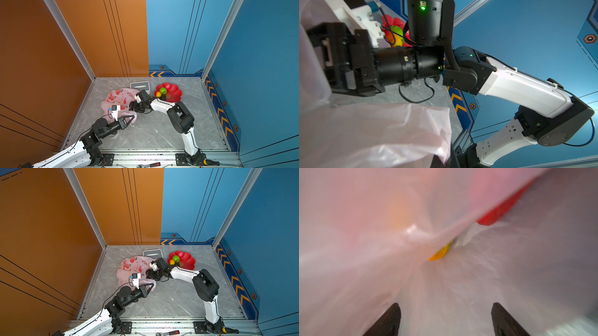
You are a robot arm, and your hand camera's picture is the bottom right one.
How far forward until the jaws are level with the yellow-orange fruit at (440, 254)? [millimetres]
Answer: 103 millimetres
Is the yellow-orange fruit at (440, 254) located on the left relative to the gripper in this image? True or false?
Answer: true
